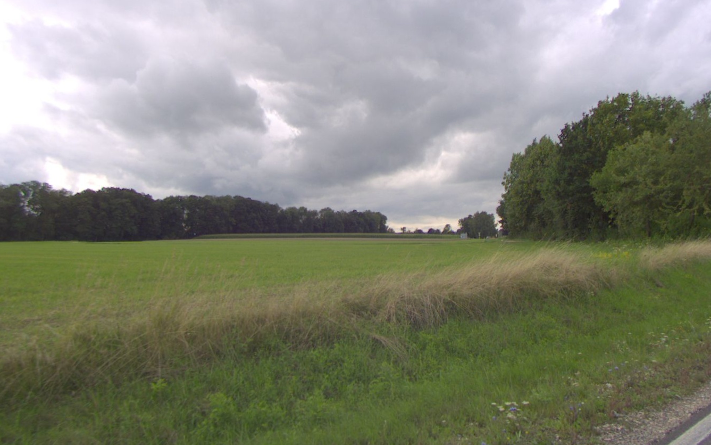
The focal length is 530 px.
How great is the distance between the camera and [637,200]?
31.9 m

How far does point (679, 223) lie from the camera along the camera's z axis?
29.4m

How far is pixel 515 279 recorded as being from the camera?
9.76m

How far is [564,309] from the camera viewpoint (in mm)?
9885

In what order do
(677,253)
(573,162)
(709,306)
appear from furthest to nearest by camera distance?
(573,162) → (677,253) → (709,306)

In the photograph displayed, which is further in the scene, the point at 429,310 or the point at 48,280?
the point at 48,280

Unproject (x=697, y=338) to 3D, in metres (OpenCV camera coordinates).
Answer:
(5.01, 1.64, 7.95)

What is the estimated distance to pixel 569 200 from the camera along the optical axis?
46.3 metres

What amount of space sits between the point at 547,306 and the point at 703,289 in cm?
718

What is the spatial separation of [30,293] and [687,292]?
1544 centimetres

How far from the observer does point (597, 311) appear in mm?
10387

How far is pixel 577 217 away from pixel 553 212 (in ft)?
33.2

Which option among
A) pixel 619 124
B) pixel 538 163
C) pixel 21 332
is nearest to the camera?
pixel 21 332

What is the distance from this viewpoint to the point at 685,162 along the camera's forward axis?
110ft

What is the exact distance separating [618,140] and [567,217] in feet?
36.9

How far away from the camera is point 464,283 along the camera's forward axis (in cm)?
841

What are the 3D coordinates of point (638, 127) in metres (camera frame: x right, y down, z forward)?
(19.98, -6.44, 38.55)

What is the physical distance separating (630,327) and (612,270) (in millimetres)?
3416

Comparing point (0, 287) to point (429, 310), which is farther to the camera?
point (0, 287)

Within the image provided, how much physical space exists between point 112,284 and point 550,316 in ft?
35.5

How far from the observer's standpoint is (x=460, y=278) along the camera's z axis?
30.0 feet

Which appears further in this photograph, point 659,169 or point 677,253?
point 659,169

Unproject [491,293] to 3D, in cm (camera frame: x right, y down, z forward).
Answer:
(232, 117, 914)
